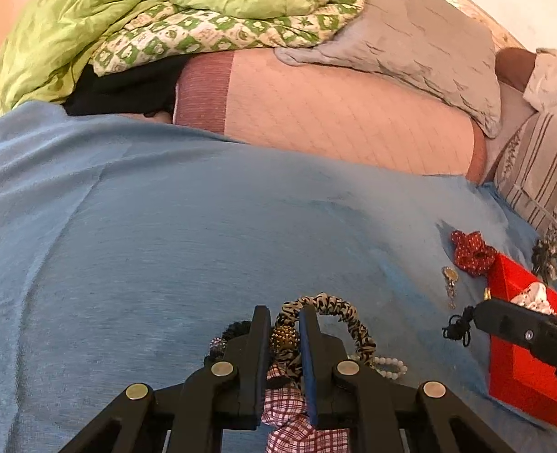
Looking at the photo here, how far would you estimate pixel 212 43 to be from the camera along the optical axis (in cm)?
42.1

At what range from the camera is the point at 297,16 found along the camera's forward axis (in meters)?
0.417

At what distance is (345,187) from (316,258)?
18.5 cm

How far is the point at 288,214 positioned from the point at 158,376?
232 mm

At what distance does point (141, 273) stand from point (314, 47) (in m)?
0.502

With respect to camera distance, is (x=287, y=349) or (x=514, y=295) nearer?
(x=287, y=349)

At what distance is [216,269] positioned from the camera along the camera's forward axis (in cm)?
24.4

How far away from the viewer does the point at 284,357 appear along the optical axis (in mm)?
110

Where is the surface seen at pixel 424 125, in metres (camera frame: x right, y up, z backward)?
(0.334, 0.238, -0.554)

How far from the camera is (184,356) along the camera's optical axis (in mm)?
173

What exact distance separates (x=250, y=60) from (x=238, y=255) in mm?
388

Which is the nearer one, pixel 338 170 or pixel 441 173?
pixel 338 170

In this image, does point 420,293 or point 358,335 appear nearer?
point 358,335

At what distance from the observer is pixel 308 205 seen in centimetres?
36.1

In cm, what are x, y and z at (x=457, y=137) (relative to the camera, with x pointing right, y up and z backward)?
(45.4, 23.5, -58.2)

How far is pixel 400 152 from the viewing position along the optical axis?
0.567m

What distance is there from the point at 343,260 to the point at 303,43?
0.422 meters

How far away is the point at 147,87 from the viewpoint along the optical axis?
0.462 metres

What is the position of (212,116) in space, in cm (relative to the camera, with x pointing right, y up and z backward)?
(-12.2, 20.4, -48.0)

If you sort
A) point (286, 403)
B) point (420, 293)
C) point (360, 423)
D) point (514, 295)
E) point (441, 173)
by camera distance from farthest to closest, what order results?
point (441, 173), point (514, 295), point (420, 293), point (286, 403), point (360, 423)

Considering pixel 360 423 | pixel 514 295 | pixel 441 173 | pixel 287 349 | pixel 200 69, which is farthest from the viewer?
pixel 441 173

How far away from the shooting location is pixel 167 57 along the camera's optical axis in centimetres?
43.2

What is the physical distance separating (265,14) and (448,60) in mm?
451
